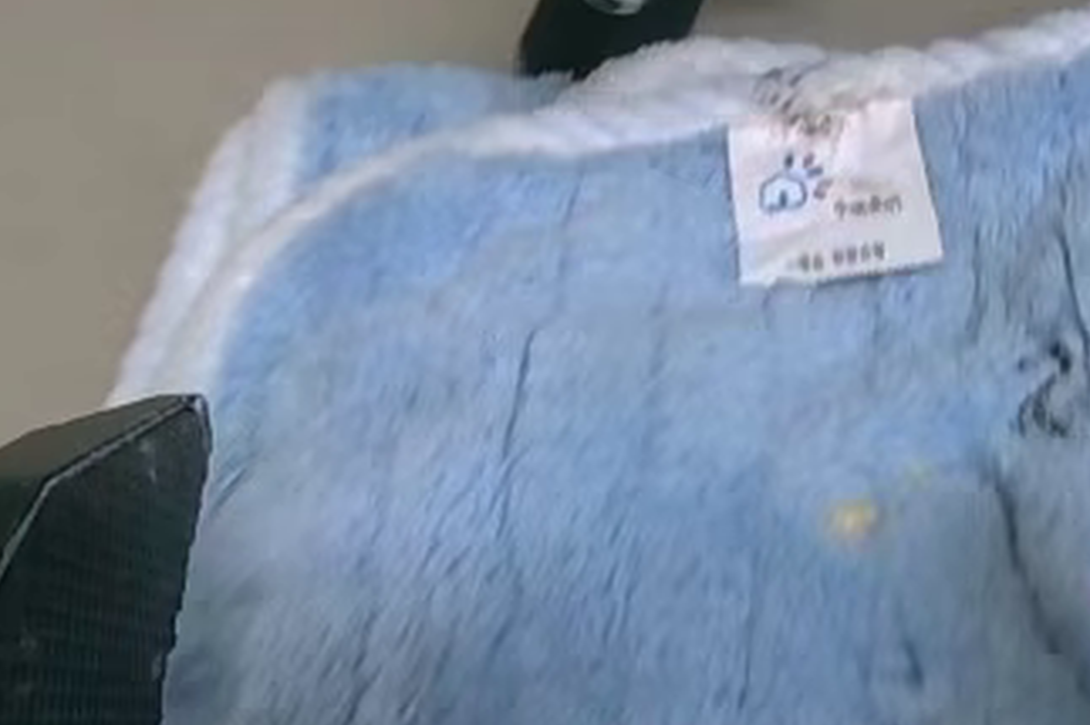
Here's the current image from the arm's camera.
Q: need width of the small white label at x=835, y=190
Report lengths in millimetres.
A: about 22 mm
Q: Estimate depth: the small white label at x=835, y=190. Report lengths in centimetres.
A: about 15.0 cm
